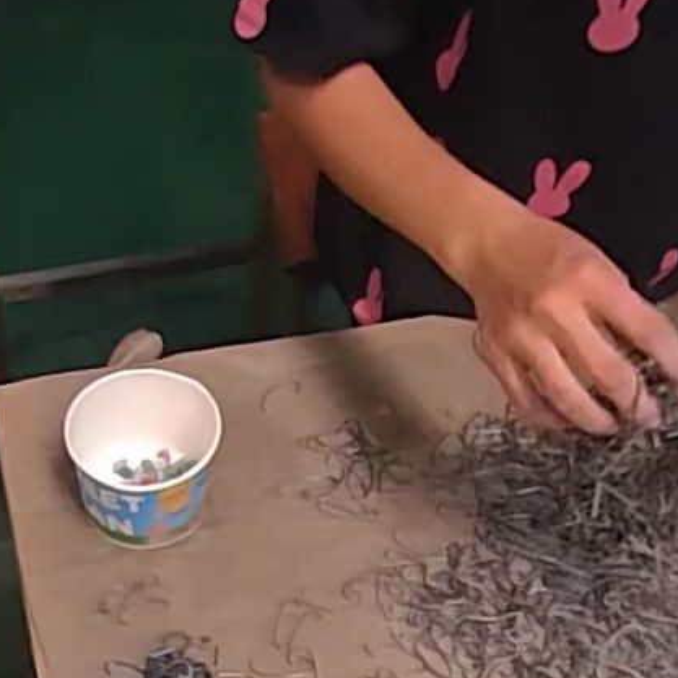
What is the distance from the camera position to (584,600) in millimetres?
613

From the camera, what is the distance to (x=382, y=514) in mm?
651

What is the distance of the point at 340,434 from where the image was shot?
69.0 cm

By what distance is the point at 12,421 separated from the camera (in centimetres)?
66.0

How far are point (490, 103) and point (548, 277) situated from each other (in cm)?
24.6

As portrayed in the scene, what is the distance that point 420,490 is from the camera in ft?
2.197

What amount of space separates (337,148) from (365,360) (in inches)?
6.30

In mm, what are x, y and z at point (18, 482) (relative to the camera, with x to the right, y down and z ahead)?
(-215, 95, 637)

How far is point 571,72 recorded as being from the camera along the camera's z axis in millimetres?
702

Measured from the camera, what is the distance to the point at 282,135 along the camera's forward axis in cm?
135.2

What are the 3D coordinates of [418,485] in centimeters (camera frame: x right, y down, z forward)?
(5.2, 10.0, 67.2)

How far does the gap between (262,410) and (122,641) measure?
208 mm

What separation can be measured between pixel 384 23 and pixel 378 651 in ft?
1.292

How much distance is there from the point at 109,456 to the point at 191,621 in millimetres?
129

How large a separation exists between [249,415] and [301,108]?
0.678ft

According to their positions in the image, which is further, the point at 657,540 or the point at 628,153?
the point at 628,153

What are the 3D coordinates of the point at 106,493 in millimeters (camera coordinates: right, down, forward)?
(-137, 90, 564)

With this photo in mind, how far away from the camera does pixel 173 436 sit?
64.3 cm

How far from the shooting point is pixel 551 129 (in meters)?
0.741
